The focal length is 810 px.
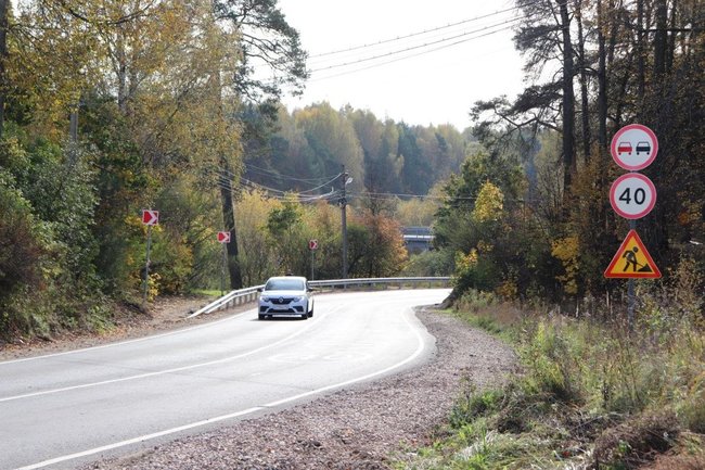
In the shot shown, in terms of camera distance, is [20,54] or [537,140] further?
[537,140]

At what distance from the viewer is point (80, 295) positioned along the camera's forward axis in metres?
23.4

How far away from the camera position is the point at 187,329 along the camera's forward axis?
25.1 m

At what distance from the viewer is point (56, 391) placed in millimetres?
11969

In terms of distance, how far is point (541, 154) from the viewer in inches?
2149

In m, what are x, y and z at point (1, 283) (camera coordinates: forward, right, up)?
(18.80, -8.14, -1.13)

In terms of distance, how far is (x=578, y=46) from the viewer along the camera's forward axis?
31141 mm

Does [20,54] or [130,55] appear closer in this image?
[20,54]

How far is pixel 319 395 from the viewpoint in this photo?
1198 centimetres

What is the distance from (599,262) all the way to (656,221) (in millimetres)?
3265

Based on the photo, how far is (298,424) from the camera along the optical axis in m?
9.00

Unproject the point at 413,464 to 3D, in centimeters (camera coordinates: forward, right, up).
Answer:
(696, 53, -197)

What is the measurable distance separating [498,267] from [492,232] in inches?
71.8

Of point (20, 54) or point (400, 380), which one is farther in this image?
point (20, 54)

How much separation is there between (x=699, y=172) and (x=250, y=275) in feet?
126

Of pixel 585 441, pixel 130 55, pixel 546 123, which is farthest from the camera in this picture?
pixel 546 123

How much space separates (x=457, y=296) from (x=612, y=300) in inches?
778

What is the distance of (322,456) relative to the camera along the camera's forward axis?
7.50 meters

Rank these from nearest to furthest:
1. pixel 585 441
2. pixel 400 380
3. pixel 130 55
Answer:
1. pixel 585 441
2. pixel 400 380
3. pixel 130 55

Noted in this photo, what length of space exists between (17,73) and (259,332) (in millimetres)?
10203

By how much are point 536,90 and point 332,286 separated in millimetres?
29790

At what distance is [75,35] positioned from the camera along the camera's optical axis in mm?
17234

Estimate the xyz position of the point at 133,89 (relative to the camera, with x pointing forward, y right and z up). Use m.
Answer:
(29.08, -7.84, 5.22)
